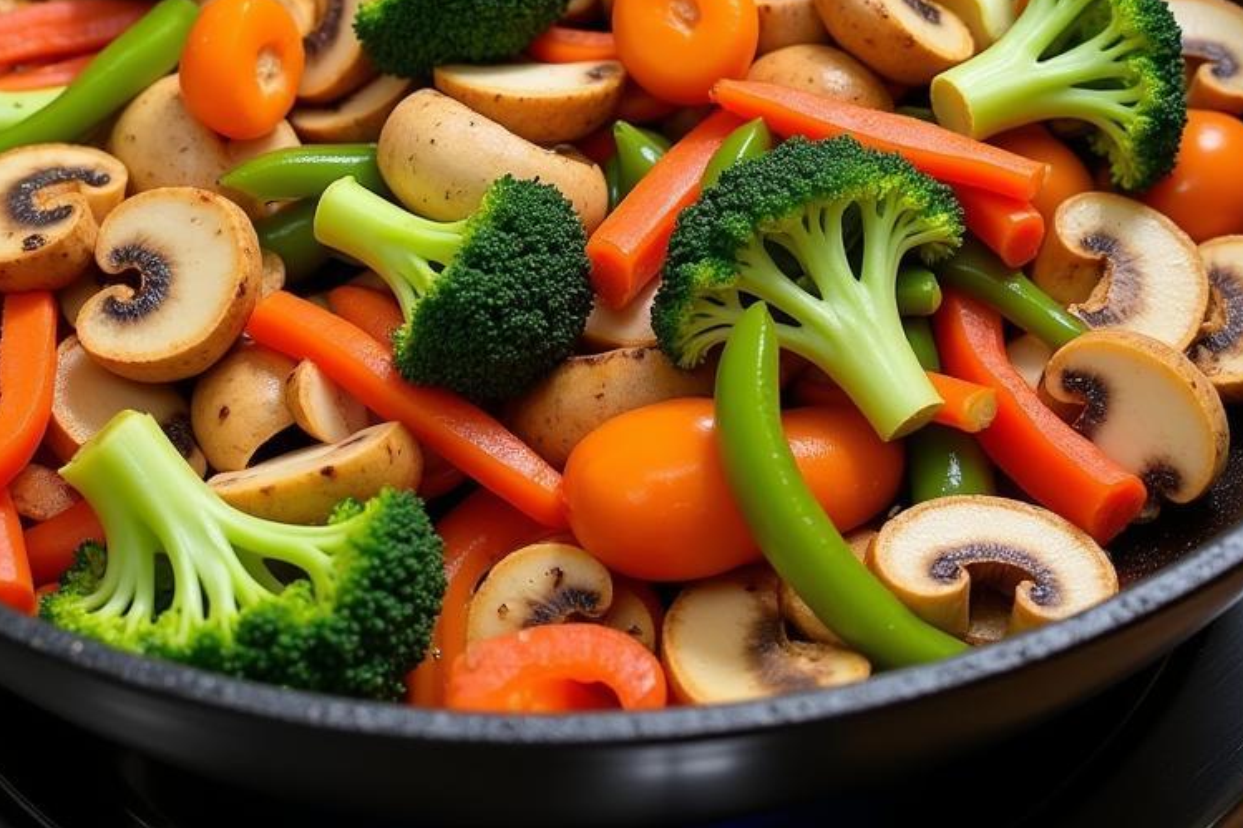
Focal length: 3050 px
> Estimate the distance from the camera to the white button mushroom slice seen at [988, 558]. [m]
0.487
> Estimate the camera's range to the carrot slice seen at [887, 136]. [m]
0.543
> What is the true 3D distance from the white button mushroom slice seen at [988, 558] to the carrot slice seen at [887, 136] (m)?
0.087
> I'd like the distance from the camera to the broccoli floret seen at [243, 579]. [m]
0.492
